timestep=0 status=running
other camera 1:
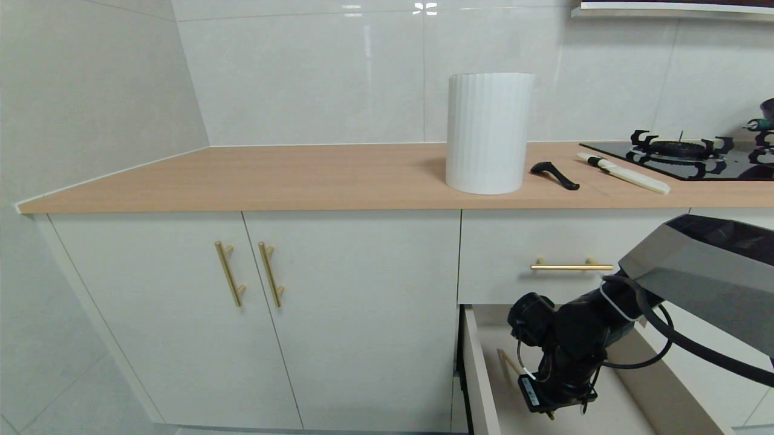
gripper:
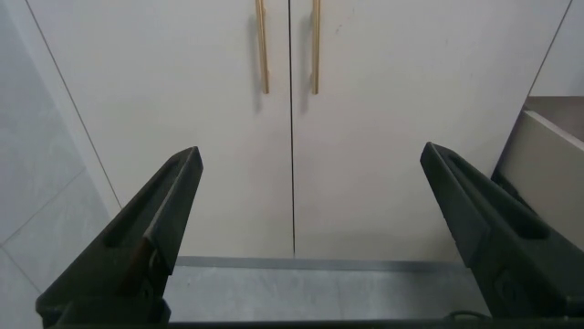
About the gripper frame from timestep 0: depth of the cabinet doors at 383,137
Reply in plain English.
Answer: The cabinet doors at 383,137 sits 0.526 m from the camera.
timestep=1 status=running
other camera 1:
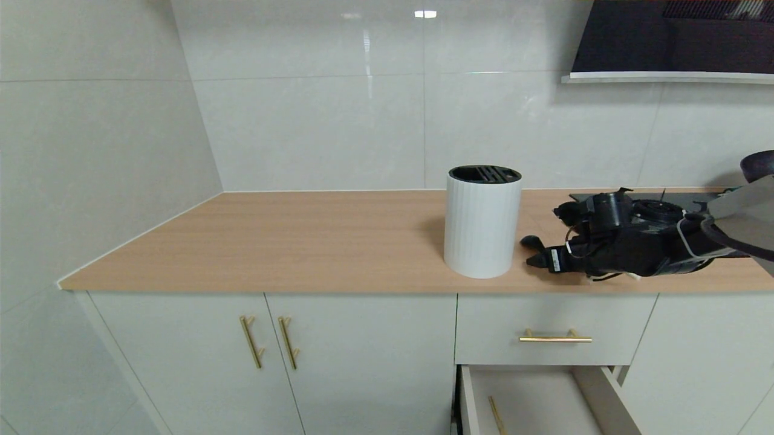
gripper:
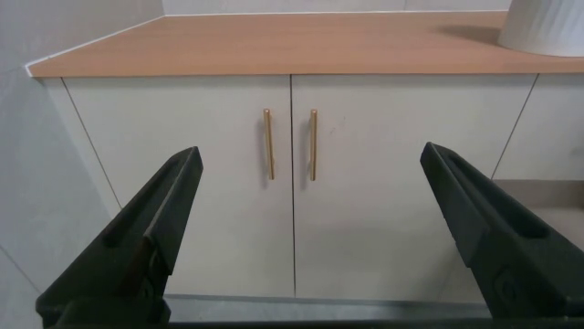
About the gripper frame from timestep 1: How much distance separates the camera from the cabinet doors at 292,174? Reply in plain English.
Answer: From the lens, the cabinet doors at 292,174 is about 0.575 m away.
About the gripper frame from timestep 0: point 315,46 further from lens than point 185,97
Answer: Nope.
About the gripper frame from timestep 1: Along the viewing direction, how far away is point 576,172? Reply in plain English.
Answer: In camera coordinates, point 576,172 has a depth of 0.552 m.
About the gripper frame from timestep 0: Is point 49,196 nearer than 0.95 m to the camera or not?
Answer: Yep.
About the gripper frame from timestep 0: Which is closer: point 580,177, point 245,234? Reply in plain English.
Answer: Of point 580,177 and point 245,234, the shallower in depth is point 580,177.
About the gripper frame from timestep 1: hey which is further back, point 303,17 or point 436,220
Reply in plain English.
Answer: As for point 303,17 and point 436,220, the farther away is point 303,17.
